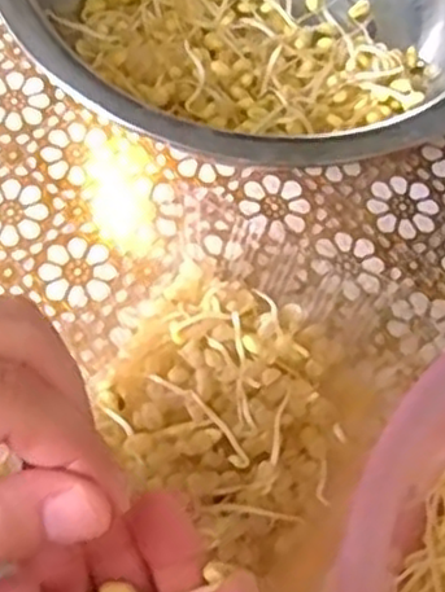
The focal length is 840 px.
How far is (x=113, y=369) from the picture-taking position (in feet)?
1.30

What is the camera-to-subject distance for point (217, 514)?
366mm

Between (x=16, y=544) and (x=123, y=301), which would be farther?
(x=123, y=301)

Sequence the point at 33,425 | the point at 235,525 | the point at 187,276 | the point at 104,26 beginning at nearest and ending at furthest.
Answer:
the point at 33,425 → the point at 235,525 → the point at 187,276 → the point at 104,26

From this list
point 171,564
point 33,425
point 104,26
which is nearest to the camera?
point 33,425

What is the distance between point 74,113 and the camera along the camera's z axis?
475 mm

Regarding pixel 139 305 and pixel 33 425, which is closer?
pixel 33 425

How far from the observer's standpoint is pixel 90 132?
0.47m

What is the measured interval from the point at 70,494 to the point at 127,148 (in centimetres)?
27.6

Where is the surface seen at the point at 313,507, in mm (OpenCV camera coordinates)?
(40, 93, 373)

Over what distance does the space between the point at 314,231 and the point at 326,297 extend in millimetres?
39

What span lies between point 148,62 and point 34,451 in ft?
0.89

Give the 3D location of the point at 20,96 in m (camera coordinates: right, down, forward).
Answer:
(-0.116, -0.115, 0.477)

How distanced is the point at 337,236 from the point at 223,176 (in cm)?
7.1

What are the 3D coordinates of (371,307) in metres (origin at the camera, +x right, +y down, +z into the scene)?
(0.078, 0.006, 0.440)

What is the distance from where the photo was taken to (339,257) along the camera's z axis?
17.75 inches

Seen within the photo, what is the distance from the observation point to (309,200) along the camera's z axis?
1.516 ft

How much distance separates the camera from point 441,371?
0.34 metres

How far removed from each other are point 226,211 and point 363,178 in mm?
82

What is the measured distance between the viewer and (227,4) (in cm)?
49.7

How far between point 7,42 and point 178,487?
286 mm

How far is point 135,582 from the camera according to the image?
282mm
